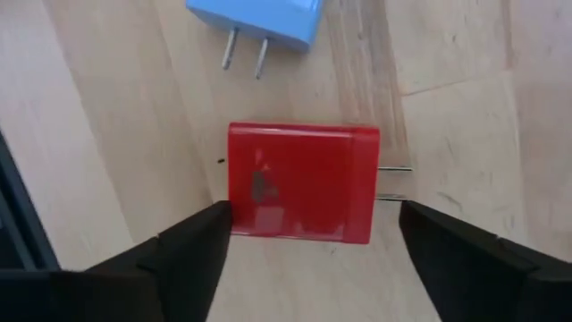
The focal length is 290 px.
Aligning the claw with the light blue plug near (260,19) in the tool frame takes 1.9 centimeters left and 6.6 centimeters up.
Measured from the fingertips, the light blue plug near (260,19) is 6.9 centimeters away.
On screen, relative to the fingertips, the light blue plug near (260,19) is higher.
